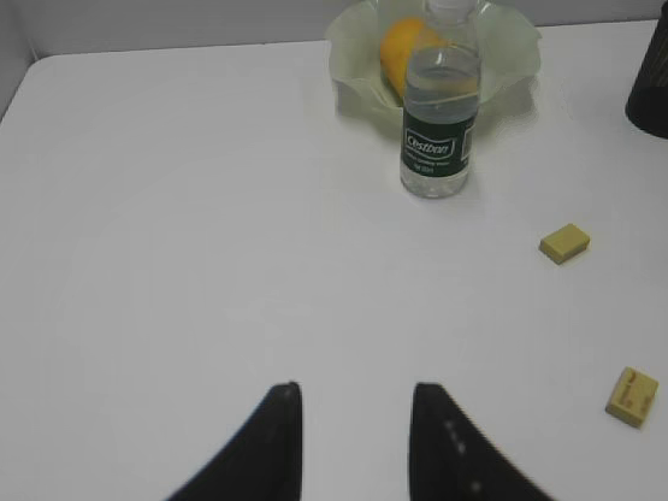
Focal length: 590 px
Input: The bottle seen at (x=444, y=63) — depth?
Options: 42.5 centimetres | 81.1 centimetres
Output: 42.5 centimetres
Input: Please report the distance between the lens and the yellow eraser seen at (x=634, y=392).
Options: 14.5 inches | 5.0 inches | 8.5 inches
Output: 14.5 inches
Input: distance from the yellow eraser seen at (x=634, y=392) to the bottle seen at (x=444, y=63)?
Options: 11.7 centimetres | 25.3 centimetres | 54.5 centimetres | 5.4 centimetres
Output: 25.3 centimetres
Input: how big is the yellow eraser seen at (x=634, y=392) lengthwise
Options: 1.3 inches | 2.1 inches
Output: 1.3 inches
